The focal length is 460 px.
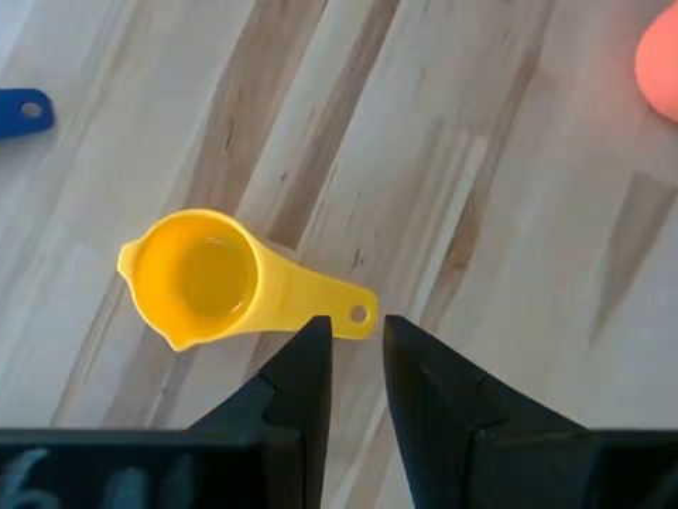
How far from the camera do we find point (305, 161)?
0.963 feet

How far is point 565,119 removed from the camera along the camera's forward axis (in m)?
0.30

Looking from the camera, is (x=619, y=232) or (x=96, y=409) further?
(x=619, y=232)

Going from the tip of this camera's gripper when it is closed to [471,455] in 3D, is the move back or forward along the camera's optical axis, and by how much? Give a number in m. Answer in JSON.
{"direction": "back", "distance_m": 0.049}

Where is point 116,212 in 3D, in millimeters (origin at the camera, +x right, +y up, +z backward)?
(-142, 27, -285)

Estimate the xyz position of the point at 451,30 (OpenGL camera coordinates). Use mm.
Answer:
(74, 148, -306)

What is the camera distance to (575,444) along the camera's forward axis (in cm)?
4.1

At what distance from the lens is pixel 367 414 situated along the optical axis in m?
0.28

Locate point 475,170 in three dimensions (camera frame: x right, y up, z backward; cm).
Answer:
(8.7, 5.4, -29.8)

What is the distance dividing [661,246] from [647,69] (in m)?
0.11

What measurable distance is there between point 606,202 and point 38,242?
36.4 cm

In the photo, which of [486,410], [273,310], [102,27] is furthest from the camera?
[102,27]

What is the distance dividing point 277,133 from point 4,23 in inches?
7.72

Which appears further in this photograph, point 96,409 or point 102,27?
point 102,27

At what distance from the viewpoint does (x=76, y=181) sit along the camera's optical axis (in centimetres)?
28.5

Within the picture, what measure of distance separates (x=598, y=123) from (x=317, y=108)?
0.604 feet

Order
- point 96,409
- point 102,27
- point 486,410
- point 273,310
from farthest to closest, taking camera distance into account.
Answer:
point 102,27, point 96,409, point 273,310, point 486,410

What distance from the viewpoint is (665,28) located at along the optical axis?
0.28 metres

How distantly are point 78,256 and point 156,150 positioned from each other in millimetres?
83

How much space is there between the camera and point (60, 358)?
0.903 ft

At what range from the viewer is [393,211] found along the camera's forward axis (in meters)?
0.29

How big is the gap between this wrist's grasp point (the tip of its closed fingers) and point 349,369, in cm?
18.1

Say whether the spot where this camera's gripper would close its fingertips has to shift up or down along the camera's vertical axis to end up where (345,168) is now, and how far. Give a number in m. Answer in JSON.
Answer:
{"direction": "up", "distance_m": 0.075}

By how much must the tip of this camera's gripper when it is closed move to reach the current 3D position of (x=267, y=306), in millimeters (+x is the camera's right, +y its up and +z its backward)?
(-44, -8, -136)

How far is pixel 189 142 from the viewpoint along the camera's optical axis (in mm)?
291

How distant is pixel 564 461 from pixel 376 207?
0.26 meters

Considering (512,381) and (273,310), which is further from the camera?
(512,381)
